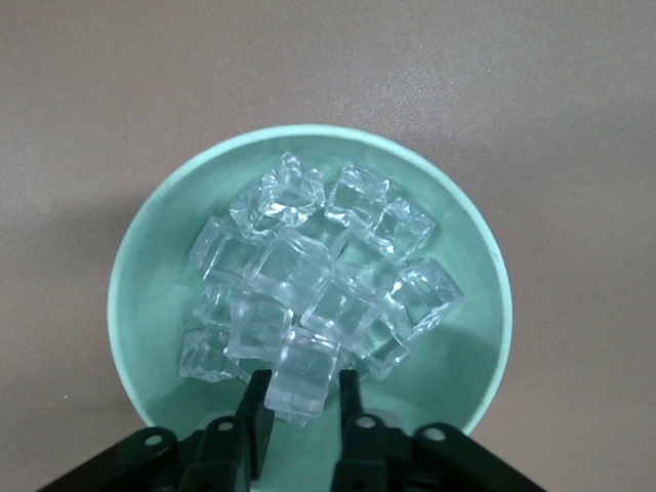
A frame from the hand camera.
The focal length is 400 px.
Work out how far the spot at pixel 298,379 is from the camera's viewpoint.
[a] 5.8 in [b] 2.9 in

a

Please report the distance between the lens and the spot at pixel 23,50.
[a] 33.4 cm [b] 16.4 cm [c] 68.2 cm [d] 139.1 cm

b

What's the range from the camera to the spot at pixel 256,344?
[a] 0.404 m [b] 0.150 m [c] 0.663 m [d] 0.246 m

b

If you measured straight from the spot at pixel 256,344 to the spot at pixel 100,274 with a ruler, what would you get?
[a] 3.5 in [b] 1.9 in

a

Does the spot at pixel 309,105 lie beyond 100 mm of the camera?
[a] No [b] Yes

b

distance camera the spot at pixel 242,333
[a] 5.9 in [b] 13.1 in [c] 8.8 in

a

